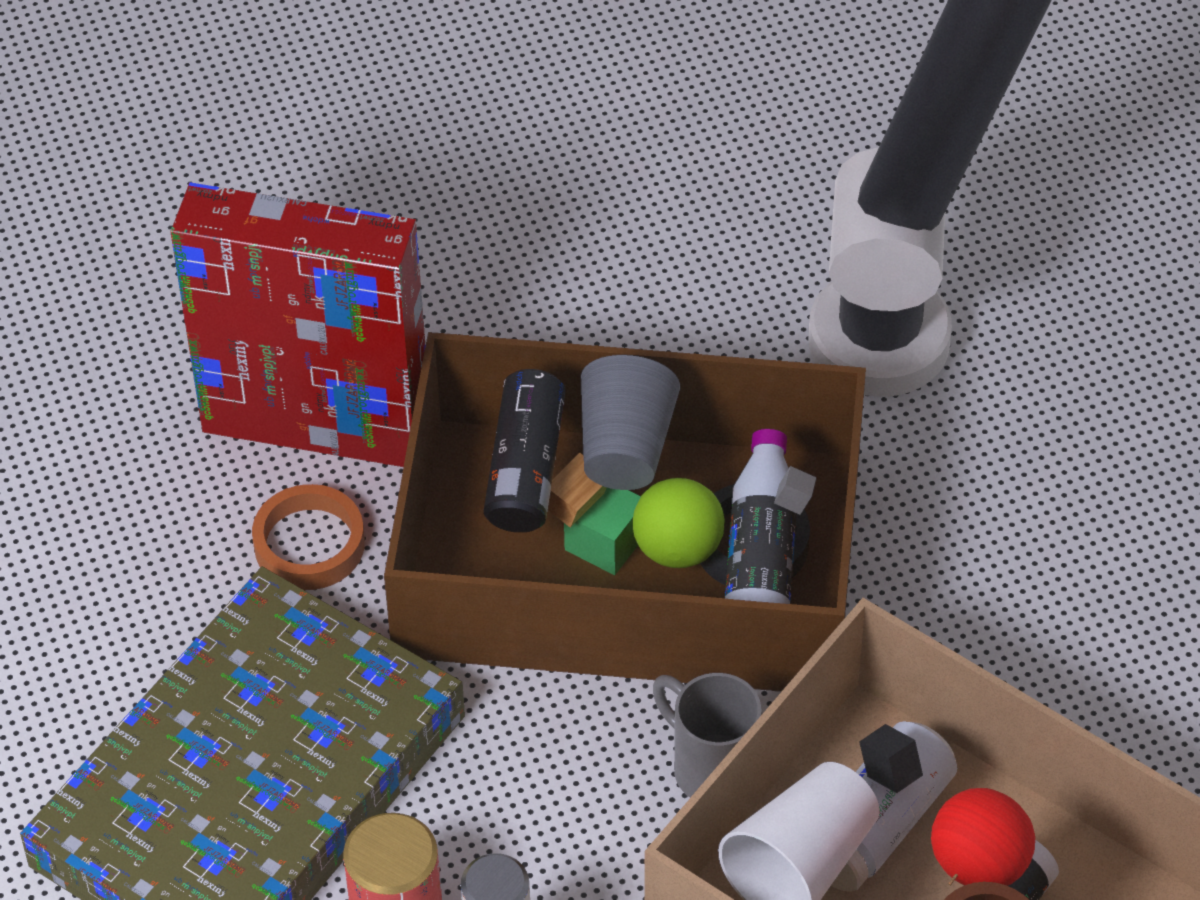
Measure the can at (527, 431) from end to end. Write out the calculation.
Real span ≈ 14.0 cm
Edge pixels: (512, 531), (537, 370)
Span in pixels = √((537 - 512)² + (531 - 370)²) = 163 px
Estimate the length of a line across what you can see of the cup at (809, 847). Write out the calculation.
Real span ≈ 7.7 cm
Edge pixels: (774, 800), (833, 879)
Span in pixels = √((833 - 774)² + (879 - 800)²) = 99 px
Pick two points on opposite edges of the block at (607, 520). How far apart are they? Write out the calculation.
Real span ≈ 6.9 cm
Edge pixels: (587, 560), (624, 490)
Span in pixels = √((624 - 587)² + (560 - 490)²) = 79 px
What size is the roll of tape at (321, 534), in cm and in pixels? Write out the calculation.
Real span ≈ 9.5 cm
Edge pixels: (254, 544), (363, 529)
Span in pixels = √((363 - 254)² + (544 - 529)²) = 110 px
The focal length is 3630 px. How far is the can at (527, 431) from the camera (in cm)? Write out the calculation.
Depth = focal length · real span / span in pixels = 3630 · 14.0 / 163 = 311.8 cm
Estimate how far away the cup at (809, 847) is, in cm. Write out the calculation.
Depth = focal length · real span / span in pixels = 3630 · 7.7 / 99 = 282.3 cm
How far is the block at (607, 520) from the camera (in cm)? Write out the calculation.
Depth = focal length · real span / span in pixels = 3630 · 6.9 / 79 = 317.1 cm
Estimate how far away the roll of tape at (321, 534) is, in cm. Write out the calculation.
Depth = focal length · real span / span in pixels = 3630 · 9.5 / 110 = 313.5 cm
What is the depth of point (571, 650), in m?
3.052
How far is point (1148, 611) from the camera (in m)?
3.111
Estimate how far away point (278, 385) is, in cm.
315.6
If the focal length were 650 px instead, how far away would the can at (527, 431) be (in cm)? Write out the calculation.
Depth = focal length · real span / span in pixels = 650 · 14.0 / 163 = 55.8 cm
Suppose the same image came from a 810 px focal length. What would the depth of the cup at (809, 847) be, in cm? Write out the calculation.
Depth = focal length · real span / span in pixels = 810 · 7.7 / 99 = 63.0 cm
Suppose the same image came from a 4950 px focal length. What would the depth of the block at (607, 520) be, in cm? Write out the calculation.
Depth = focal length · real span / span in pixels = 4950 · 6.9 / 79 = 432.3 cm
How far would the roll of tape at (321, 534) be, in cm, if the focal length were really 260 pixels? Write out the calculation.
Depth = focal length · real span / span in pixels = 260 · 9.5 / 110 = 22.5 cm
